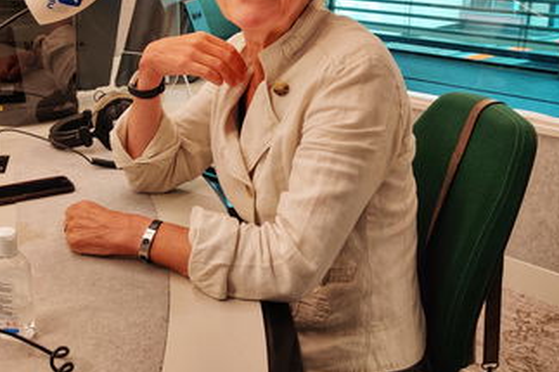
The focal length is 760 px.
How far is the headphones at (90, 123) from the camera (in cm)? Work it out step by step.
Endpoints: (53, 145), (131, 96)
Real size ~ 20.1 cm
Size in pixels = sqrt((131 - 53)**2 + (145 - 96)**2) = 92 px
Depth = focal length * real size / size in pixels = 760 * 20.1 / 92 = 166.0 cm
